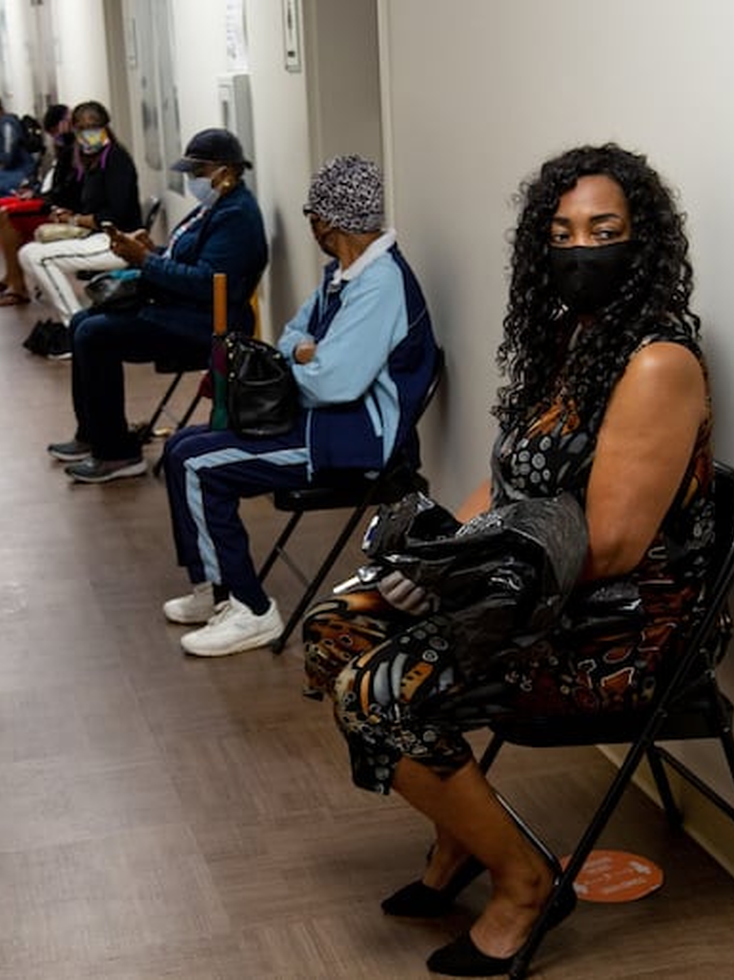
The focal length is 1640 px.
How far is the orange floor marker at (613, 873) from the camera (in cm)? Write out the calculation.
Edge pixels: (573, 880), (664, 880)
Actual size parallel to the image plane ≈ 18.2 cm
Size in pixels = 664 - 573 = 91 px
Depth = focal length * actual size / size in pixels = 1640 * 18.2 / 91 = 328.0 cm
